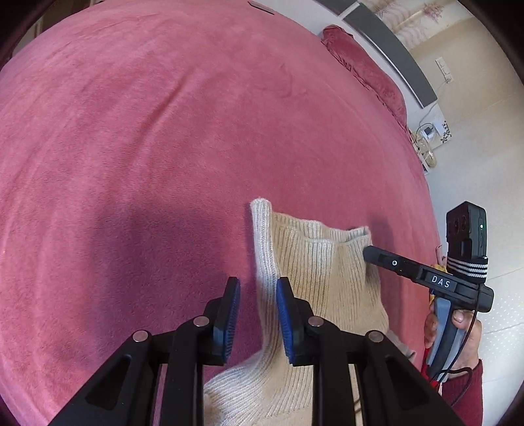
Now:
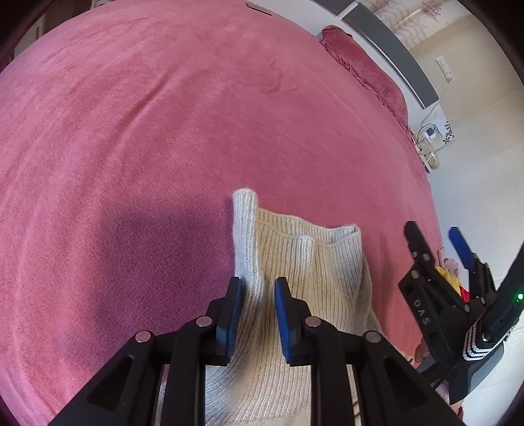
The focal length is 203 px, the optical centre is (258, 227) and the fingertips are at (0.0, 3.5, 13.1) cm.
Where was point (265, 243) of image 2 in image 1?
[291, 247]
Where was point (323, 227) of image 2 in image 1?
[338, 228]
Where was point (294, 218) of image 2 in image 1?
[314, 222]
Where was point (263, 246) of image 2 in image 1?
[289, 250]
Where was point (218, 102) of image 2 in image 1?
[238, 108]
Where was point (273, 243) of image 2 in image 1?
[298, 246]
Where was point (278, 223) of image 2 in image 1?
[301, 228]
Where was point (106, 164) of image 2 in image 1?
[132, 169]
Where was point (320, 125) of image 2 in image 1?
[329, 130]
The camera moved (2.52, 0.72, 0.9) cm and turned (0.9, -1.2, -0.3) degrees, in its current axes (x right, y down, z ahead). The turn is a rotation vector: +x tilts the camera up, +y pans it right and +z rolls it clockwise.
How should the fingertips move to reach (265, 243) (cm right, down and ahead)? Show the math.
Same point in image 1: (291, 247)
Lens distortion: small
Without the rotation = (291, 247) rotated by (-0.9, 1.2, 0.3) degrees = (295, 250)
Disparity in x = 295 − 265 = 30 px
Pixels from centre = 295 − 258 = 37 px
Depth = (focal length × move right − pixels from centre × move ahead) / disparity = (203 × 2.52 − 37 × 0.9) / 30 = (511.56 − 33.3) / 30 = 478.26 / 30 = 15.9 cm
Right of the camera = (x − centre x) × depth / focal length = (265 − 258) × 15.9 / 203 = 0.5 cm
Down from the camera = (y − centre y) × depth / focal length = (243 − 227) × 15.9 / 203 = 1.3 cm
Offset = (right, down, depth) − fingertips = (0.5, 1.3, 15.9) − (0.0, 3.5, 13.1) = (0.5, -2.2, 2.8) cm
Between the fingers? no
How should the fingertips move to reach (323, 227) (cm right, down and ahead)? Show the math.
Same point in image 1: (338, 228)
Lens distortion: too large to triangulate
Depth ≈ 19.1 cm
Right of the camera ≈ 6.4 cm
Down from the camera ≈ -0.1 cm
Offset = (right, down, depth) − fingertips = (6.4, -0.1, 19.1) − (0.0, 3.5, 13.1) = (6.4, -3.6, 6.0) cm
Between the fingers? no
